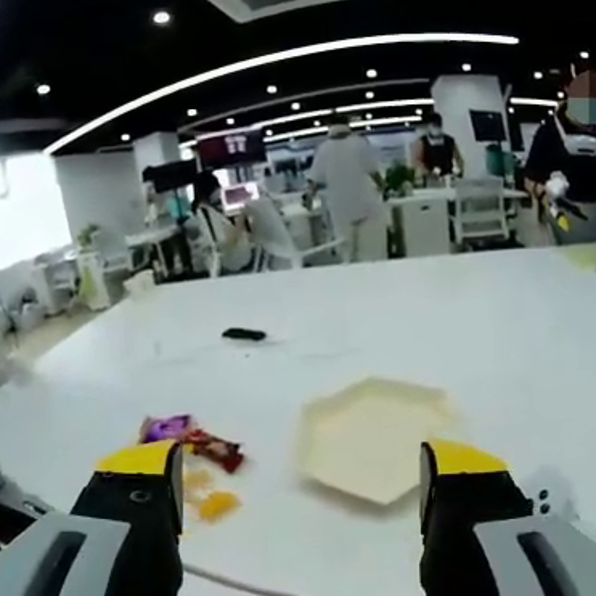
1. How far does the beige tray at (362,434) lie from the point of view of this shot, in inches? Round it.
16 inches
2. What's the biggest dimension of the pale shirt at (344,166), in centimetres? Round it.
63 centimetres
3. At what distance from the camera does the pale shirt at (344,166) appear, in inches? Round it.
89 inches
